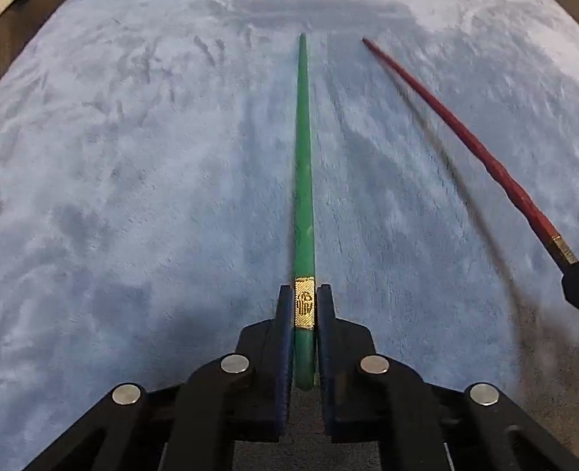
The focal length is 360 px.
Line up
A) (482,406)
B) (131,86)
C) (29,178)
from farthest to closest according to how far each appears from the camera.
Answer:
(131,86) → (29,178) → (482,406)

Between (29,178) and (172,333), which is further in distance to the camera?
(29,178)

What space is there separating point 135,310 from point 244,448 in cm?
7.6

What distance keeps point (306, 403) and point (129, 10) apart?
0.351m

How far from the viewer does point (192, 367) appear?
139 millimetres

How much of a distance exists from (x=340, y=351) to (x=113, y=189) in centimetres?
15.1

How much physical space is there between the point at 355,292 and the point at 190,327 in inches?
2.91

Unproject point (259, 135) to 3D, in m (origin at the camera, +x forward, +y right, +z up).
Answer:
(0.192, -0.017, 0.055)

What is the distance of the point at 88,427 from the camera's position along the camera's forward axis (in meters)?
0.058

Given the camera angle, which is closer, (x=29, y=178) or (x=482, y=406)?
(x=482, y=406)

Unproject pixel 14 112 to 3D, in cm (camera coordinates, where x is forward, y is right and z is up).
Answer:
(20.7, -22.2, 9.1)

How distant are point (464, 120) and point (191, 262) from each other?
18.3cm

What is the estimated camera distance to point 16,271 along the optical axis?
15.3cm

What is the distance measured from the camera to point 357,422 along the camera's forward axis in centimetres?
6.7

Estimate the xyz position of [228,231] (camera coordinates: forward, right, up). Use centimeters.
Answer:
(16.7, -2.9, 0.2)

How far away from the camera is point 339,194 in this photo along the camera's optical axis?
0.576 ft

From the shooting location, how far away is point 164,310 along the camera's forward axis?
0.149 meters

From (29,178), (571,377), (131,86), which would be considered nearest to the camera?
(571,377)

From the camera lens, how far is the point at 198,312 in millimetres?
150

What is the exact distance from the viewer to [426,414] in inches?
2.42

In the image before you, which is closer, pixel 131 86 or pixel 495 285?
pixel 495 285

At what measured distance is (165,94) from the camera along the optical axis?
0.683 feet

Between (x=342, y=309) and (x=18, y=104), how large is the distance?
284 millimetres
